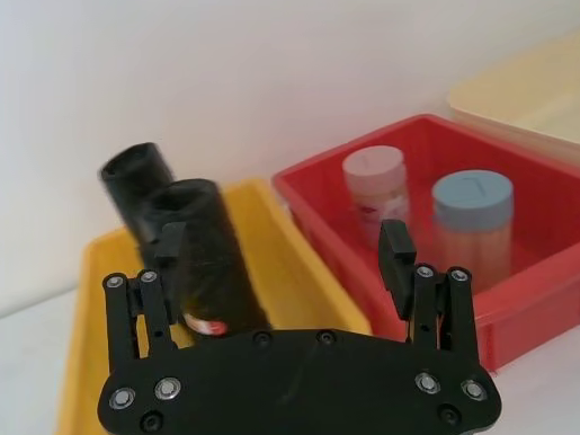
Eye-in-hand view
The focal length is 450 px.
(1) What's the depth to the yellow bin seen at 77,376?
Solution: Approx. 0.271 m.
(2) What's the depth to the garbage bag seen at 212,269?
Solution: Approx. 0.220 m.
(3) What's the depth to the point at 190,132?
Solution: Approx. 0.463 m.
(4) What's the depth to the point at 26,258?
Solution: Approx. 0.448 m.
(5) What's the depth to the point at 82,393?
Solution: Approx. 0.265 m.
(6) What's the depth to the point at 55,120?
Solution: Approx. 0.407 m.
